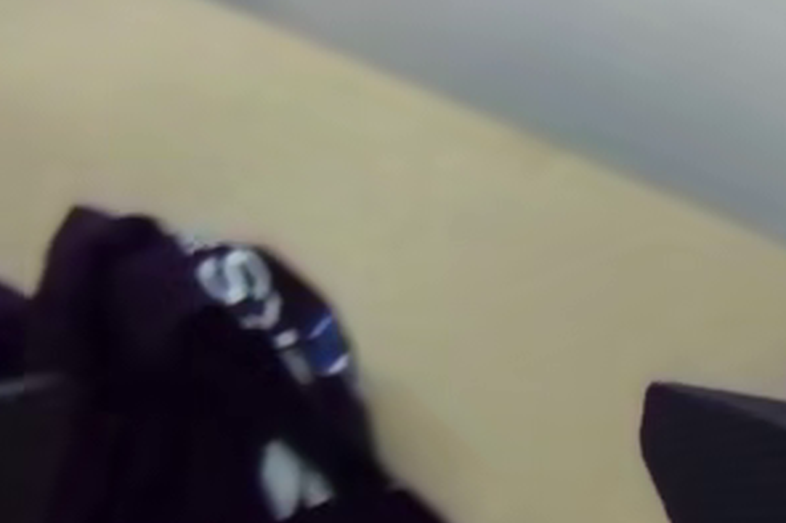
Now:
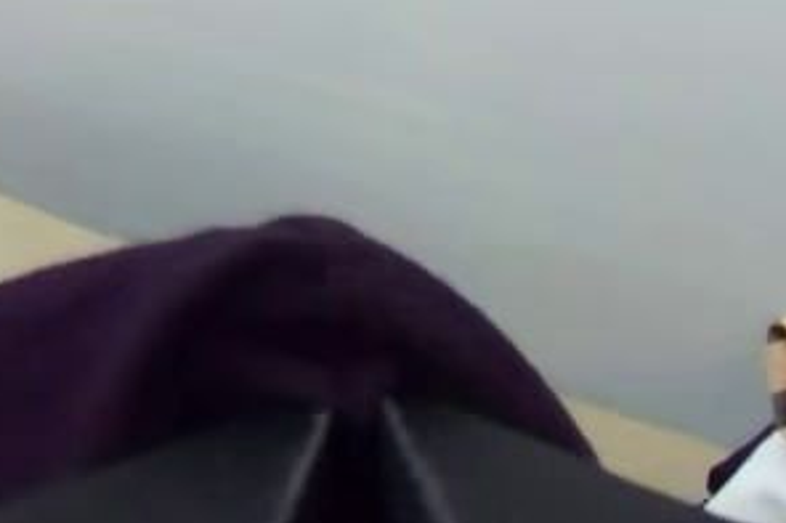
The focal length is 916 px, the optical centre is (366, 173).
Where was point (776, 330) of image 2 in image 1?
out of view
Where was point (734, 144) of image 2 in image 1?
out of view
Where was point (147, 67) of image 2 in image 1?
out of view
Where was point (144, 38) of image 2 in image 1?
out of view
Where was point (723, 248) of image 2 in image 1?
out of view
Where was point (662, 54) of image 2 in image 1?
out of view
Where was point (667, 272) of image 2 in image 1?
out of view
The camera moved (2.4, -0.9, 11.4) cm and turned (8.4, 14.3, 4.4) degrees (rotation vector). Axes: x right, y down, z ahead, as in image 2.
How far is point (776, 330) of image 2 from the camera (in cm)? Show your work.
In image 1: out of view, so can't triangulate
Depth by eye ≈ 26.4 cm
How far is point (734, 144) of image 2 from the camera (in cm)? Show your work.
In image 1: out of view, so can't triangulate
Depth by eye ≈ 52.6 cm
